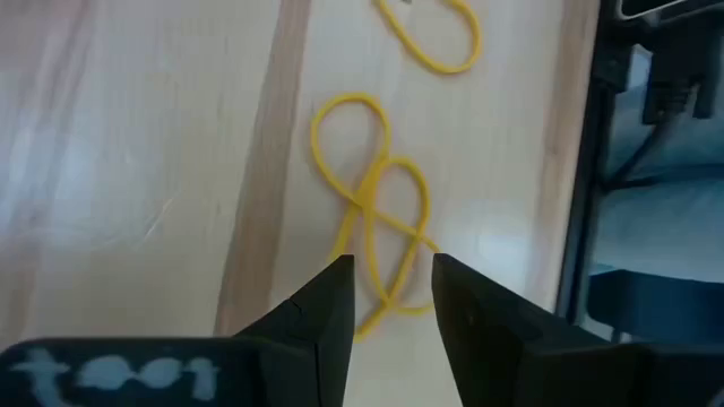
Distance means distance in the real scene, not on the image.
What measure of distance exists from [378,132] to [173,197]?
0.070 meters

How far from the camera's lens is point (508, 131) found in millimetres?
158

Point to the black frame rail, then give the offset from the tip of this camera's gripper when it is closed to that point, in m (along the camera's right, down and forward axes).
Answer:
[588,170], offset (0.096, -0.037, 0.063)

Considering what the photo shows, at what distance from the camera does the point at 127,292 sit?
99mm

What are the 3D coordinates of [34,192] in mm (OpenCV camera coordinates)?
(-83, -4, 91)

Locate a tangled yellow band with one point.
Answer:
[379, 221]

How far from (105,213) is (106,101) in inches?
1.18

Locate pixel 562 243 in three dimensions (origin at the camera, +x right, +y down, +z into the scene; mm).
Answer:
(95, 17, 174)

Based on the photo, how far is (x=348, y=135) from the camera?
0.415ft

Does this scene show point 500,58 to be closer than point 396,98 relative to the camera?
No

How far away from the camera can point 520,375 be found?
0.199ft

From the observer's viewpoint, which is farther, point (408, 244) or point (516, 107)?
point (516, 107)

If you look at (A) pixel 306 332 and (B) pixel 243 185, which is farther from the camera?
(B) pixel 243 185

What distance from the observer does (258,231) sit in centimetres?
11.4

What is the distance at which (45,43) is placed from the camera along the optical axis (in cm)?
9.1

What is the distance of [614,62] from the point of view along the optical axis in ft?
0.538

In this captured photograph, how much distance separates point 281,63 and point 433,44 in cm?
6.1

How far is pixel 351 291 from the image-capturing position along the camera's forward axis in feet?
0.283

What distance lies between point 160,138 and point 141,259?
0.112 feet
